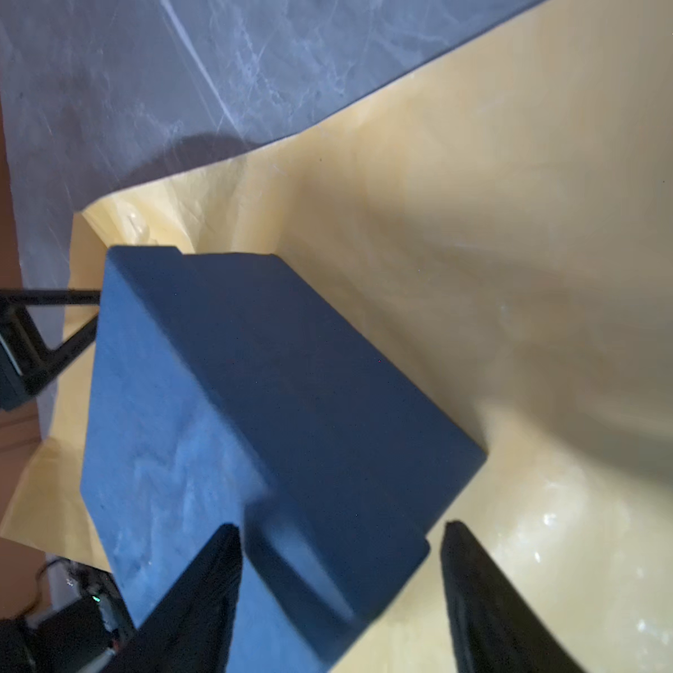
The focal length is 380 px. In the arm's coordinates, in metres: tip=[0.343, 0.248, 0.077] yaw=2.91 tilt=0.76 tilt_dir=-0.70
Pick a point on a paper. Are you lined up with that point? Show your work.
Paper: pixel (589, 218)
Going straight down, the gripper lands at: (336, 541)
Error right in the image ≈ 0.040 m
Error up in the image ≈ 0.076 m
Image right, in the arm's axes = (cos(yaw), sin(yaw)) = (cos(2.91), sin(2.91)) = (-0.973, 0.230)
Image up, in the arm's axes = (-sin(yaw), cos(yaw)) = (-0.230, -0.973)
Move = error right · image right + error up · image up = 0.040 · (-0.973, 0.230) + 0.076 · (-0.230, -0.973) = (-0.056, -0.065) m
Target = tip + move = (0.343, 0.248) + (-0.056, -0.065) = (0.287, 0.183) m
Length of the move = √((-0.056)² + (-0.065)²) = 0.086 m
Lined up (within 0.02 m)? 0.086 ≥ 0.02, so no
